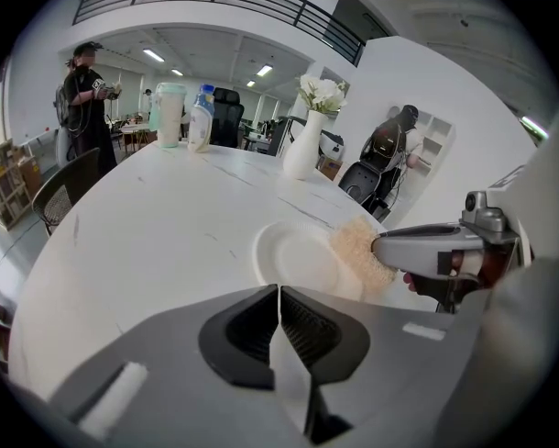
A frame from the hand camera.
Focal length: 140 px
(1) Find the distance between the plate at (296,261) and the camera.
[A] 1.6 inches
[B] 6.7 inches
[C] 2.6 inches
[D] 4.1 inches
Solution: [B] 6.7 inches
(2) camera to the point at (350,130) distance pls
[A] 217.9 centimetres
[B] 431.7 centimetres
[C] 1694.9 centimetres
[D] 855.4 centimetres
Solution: [A] 217.9 centimetres
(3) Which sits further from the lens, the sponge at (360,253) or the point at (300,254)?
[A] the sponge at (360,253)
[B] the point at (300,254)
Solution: [B] the point at (300,254)
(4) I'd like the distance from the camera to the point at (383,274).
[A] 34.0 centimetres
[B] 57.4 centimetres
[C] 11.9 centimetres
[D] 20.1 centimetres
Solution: [C] 11.9 centimetres
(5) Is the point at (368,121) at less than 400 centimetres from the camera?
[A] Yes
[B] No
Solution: [A] Yes
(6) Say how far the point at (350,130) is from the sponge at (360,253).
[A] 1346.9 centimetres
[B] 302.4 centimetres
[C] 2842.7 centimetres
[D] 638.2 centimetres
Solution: [B] 302.4 centimetres
